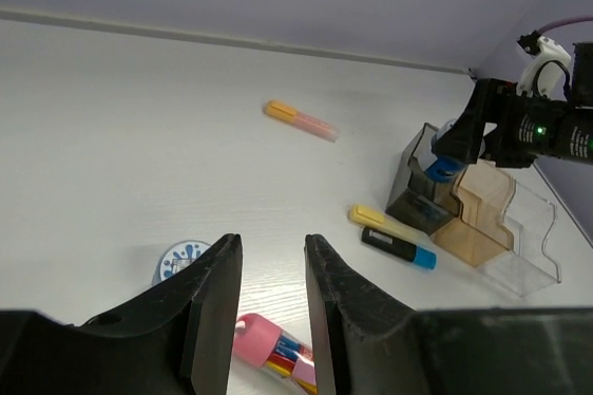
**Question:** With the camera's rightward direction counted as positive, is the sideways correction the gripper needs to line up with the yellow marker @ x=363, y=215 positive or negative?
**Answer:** positive

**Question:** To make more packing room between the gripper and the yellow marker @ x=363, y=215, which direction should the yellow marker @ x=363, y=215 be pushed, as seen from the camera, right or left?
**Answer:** right

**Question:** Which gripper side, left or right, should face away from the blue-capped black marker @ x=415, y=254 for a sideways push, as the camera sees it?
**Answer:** left

